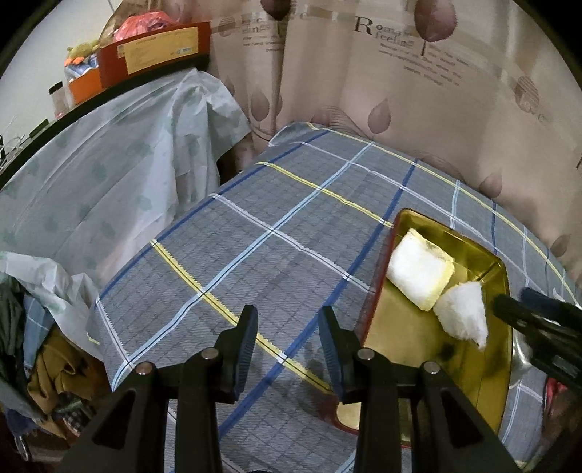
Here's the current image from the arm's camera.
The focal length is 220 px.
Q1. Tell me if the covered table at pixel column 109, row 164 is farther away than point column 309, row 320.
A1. yep

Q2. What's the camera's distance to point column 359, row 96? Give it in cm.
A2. Along the camera's viewing axis, point column 359, row 96 is 39.1 centimetres out.

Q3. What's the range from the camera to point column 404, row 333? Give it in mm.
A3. Point column 404, row 333 sits 191 millimetres from the camera.

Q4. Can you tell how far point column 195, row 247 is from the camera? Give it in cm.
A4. The distance between the lens and point column 195, row 247 is 24.7 centimetres.

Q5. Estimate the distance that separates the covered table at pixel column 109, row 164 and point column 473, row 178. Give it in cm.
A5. The real-world distance between the covered table at pixel column 109, row 164 and point column 473, row 178 is approximately 87.5 centimetres.

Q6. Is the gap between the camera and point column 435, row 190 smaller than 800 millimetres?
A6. yep

